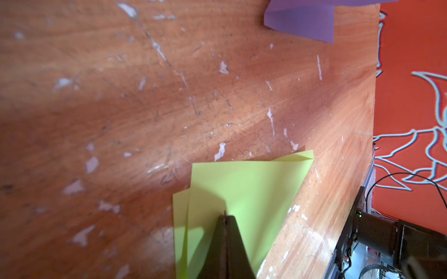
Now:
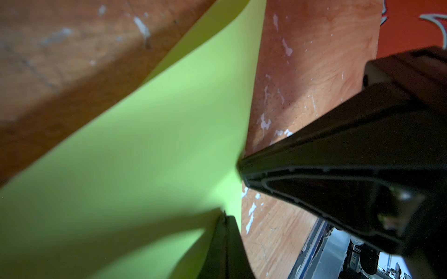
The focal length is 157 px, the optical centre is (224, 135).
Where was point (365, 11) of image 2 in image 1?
[360, 79]
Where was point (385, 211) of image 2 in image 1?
moved
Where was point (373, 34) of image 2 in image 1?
[369, 91]
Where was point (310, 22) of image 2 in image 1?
[312, 117]
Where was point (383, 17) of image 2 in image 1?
[378, 71]
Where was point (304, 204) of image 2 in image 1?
moved
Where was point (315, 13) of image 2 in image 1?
[316, 109]
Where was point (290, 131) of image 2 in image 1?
[297, 205]
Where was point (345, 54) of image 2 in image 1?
[343, 121]
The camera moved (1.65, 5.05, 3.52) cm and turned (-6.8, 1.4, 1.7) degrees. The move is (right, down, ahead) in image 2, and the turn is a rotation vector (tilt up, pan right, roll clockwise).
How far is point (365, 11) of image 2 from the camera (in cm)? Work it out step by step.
Match in image 1: (360, 79)
Lens distortion: small, but non-square pixels can throw off triangulation
Estimated depth ~ 26.6 cm
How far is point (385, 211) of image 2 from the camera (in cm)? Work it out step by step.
Match in image 1: it moved, so can't triangulate
Estimated depth ~ 7.1 cm
